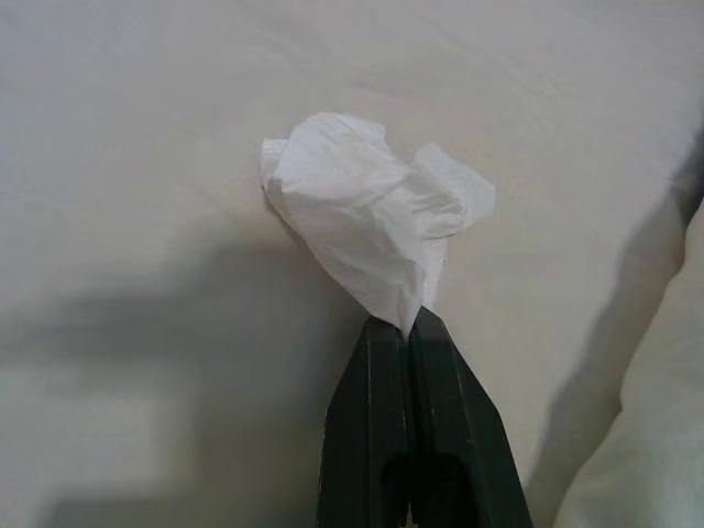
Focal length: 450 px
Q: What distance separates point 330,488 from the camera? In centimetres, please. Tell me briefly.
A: Point 330,488 sits 5.9 cm from the camera.
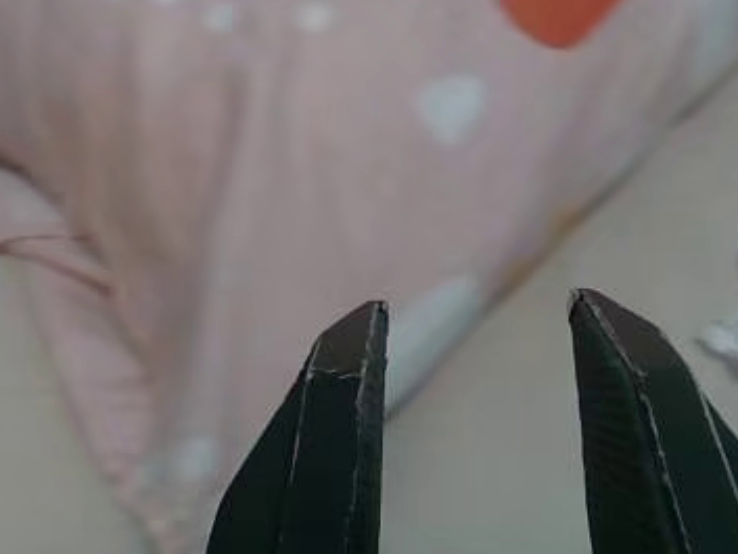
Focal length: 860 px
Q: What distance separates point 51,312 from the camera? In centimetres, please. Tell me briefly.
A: Point 51,312 sits 36.2 cm from the camera.
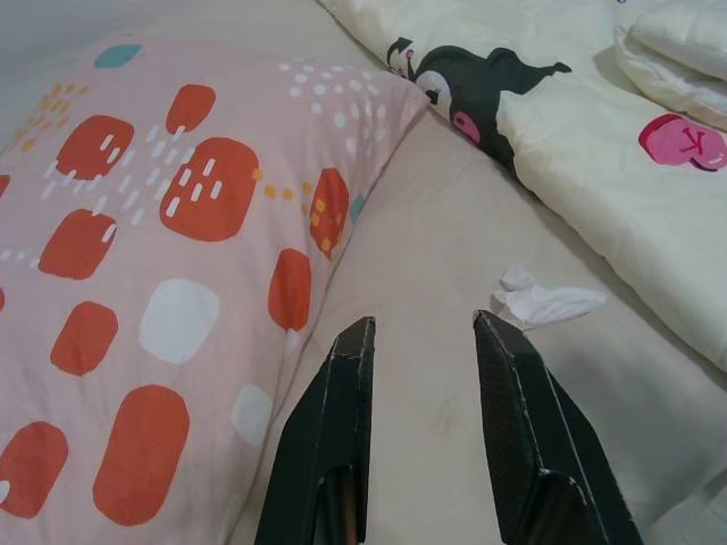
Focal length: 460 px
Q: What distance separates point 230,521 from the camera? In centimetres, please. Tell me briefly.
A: Point 230,521 sits 30.1 cm from the camera.
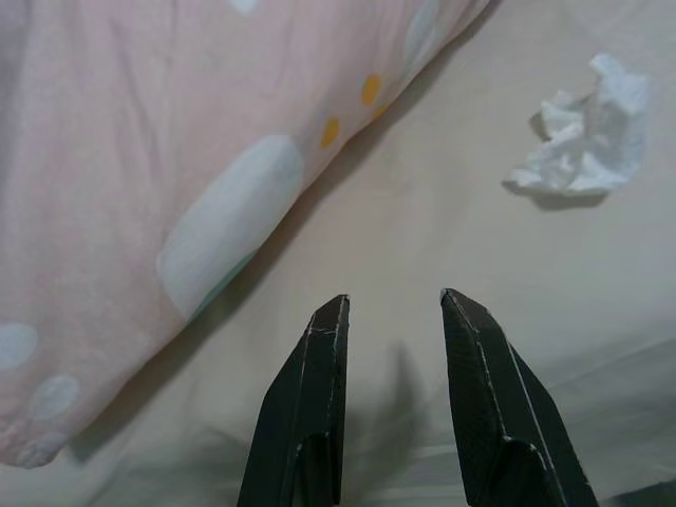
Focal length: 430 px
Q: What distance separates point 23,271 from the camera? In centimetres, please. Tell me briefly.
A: Point 23,271 sits 12.3 cm from the camera.
